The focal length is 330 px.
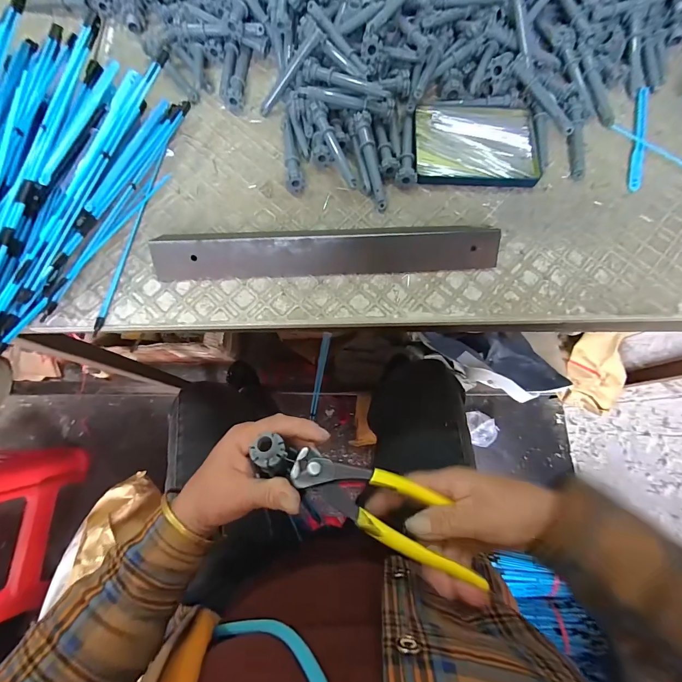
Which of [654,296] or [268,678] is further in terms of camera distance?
[654,296]

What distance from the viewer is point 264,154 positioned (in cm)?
35.5

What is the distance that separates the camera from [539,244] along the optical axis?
330mm

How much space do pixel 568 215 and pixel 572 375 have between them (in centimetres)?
59.9

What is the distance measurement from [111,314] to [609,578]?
0.440 m

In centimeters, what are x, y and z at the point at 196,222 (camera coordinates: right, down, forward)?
(-14.5, -11.8, 33.3)

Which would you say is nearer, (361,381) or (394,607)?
(394,607)

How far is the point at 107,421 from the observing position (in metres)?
1.008

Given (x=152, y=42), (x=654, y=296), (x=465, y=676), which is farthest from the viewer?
(x=152, y=42)

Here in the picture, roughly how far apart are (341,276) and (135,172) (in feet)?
0.732

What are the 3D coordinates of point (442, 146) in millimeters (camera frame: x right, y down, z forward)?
(110, -211, 362)

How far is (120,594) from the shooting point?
0.248m

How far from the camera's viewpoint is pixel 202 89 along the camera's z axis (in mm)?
373

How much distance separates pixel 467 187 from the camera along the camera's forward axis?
348 mm

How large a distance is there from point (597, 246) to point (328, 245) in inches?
10.50

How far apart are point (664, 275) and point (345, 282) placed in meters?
0.307

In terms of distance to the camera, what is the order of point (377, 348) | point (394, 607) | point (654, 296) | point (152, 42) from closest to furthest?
1. point (394, 607)
2. point (654, 296)
3. point (152, 42)
4. point (377, 348)

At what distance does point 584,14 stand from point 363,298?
0.410 meters

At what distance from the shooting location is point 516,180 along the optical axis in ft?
1.138

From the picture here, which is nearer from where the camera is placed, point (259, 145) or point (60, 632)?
point (60, 632)

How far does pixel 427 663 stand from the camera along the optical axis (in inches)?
7.33

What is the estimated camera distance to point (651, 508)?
746 millimetres

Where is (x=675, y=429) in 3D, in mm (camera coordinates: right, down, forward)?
(697, 185, 696)
